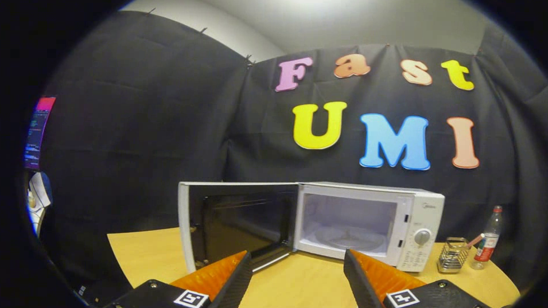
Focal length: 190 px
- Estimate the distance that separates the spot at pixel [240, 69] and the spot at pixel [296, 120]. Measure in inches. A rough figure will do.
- 30 in
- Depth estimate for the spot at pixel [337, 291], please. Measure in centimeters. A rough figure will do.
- 26 cm
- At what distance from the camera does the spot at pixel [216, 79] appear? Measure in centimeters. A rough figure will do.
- 119 cm
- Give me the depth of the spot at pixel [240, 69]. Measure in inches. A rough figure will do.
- 54 in
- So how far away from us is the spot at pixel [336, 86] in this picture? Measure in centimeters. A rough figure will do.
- 100 cm
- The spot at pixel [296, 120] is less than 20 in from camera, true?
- nope
